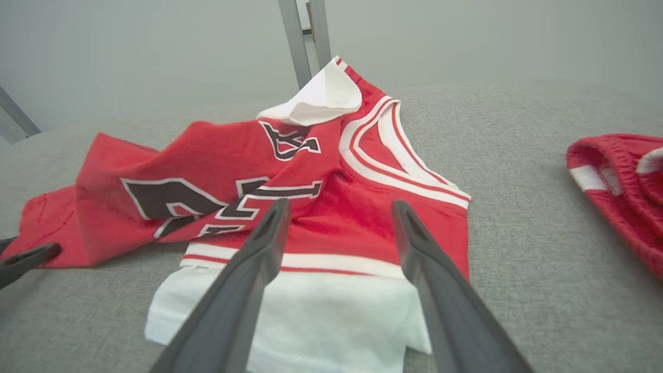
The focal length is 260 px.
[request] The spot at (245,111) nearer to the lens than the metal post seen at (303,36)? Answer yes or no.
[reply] yes
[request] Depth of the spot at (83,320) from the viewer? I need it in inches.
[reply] about 6.0 in
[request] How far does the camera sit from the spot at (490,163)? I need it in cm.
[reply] about 20.1 cm
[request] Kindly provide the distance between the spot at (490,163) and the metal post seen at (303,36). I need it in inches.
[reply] about 21.6 in
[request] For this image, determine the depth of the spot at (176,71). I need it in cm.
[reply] about 67.6 cm
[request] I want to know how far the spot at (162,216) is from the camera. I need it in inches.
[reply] about 6.4 in
